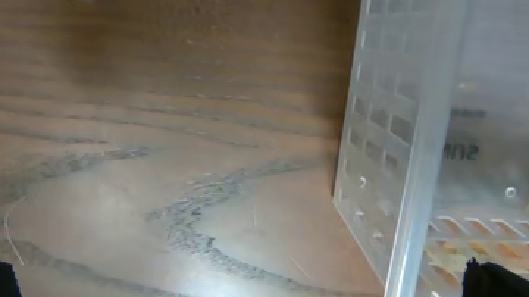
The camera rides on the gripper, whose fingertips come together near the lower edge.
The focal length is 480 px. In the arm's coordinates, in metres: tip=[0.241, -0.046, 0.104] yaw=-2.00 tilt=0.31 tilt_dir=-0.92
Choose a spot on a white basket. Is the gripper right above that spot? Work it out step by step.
White basket: at (520, 149)
Spot straight below the gripper: (194, 148)
Error right in the picture ≈ 0.157 m
Error up in the picture ≈ -0.003 m
Picture right, in the arm's axes = (cos(yaw), sin(yaw)) = (cos(-2.00), sin(-2.00)) = (-0.416, -0.909)
Picture up, in the arm's axes = (-sin(yaw), cos(yaw)) = (0.909, -0.416)
Move = error right * picture right + error up * picture up = 0.157 * (-0.416, -0.909) + (-0.003) * (0.909, -0.416) = (-0.068, -0.141) m
New position = tip + move = (0.241, -0.046) + (-0.068, -0.141) = (0.173, -0.187) m
Distance to move = sqrt((-0.068)^2 + (-0.141)^2) = 0.157 m
Lined up (within 0.02 m)? 0.157 >= 0.02, so no
